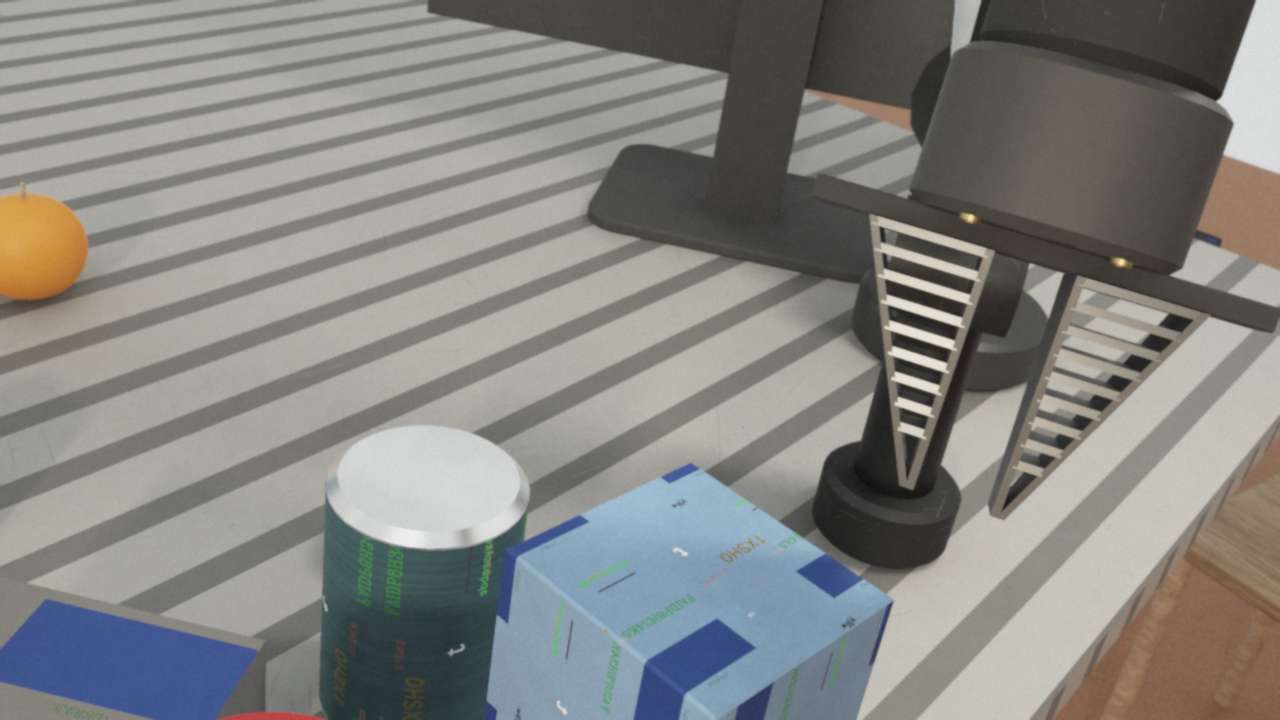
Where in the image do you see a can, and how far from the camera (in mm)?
(415, 573), 455 mm

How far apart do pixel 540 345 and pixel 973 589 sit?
295 millimetres

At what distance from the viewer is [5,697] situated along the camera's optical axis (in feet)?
1.34

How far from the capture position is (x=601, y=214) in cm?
95.2

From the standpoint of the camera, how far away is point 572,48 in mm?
1321

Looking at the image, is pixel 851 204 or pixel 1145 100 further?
pixel 851 204

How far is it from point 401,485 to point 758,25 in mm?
550

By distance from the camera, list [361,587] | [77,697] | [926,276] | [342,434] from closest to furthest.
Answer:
1. [77,697]
2. [361,587]
3. [926,276]
4. [342,434]

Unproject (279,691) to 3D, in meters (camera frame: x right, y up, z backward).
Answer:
(-0.144, -0.133, -0.525)

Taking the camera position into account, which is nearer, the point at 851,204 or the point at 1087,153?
the point at 1087,153

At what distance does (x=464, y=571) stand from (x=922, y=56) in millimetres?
611

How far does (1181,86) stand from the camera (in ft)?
0.94

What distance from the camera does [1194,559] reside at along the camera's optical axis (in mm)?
1585

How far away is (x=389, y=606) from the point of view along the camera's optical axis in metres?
0.46

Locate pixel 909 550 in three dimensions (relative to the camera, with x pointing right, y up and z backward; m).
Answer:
(0.132, -0.094, -0.644)

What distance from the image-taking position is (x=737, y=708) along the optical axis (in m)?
0.28

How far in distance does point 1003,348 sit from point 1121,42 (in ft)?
1.79

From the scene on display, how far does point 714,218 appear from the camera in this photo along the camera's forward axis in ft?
3.20
